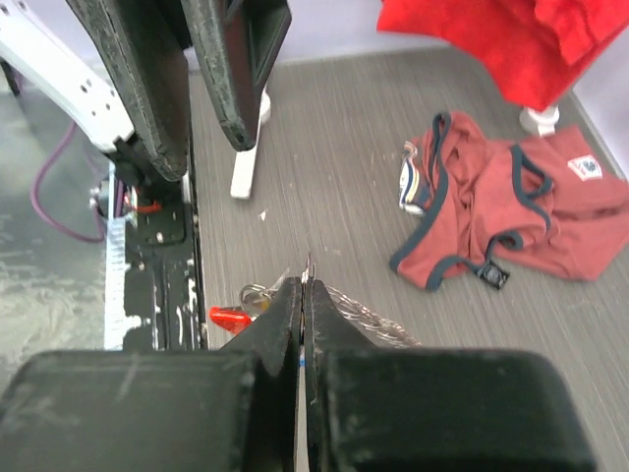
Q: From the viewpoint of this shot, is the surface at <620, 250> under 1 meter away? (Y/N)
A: Y.
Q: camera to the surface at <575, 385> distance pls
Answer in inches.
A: About 19.9 inches.
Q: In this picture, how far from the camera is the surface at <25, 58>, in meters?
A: About 0.388 meters.
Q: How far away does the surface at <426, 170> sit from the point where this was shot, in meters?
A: About 0.611 meters.
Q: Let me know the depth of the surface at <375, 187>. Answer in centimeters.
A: About 62.5 centimeters.
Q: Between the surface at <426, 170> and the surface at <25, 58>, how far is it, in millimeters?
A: About 529 millimeters.
